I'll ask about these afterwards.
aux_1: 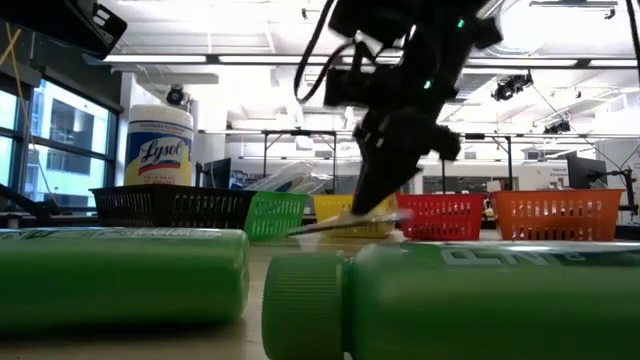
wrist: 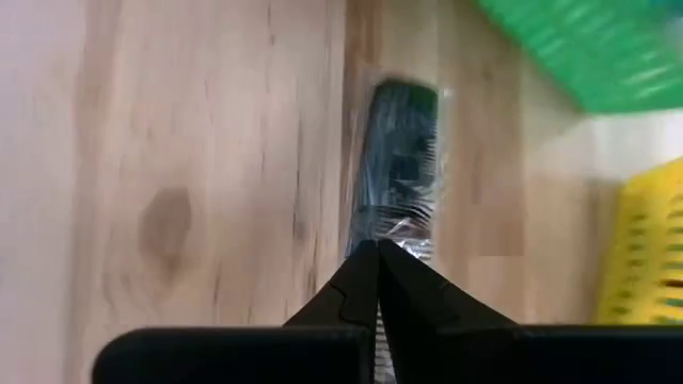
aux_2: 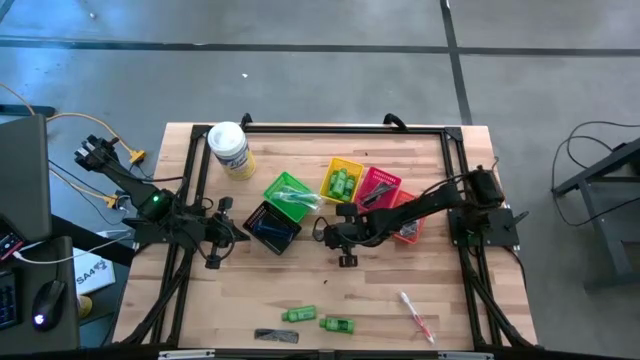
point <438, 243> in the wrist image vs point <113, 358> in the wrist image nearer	point <113, 358> in the wrist image
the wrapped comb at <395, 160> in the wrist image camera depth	137 mm
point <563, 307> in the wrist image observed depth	153 mm
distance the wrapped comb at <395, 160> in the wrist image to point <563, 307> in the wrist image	101 mm
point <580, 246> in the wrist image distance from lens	159 mm
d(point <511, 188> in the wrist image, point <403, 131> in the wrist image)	57 mm
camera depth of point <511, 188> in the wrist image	154 mm
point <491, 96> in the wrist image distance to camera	157 mm
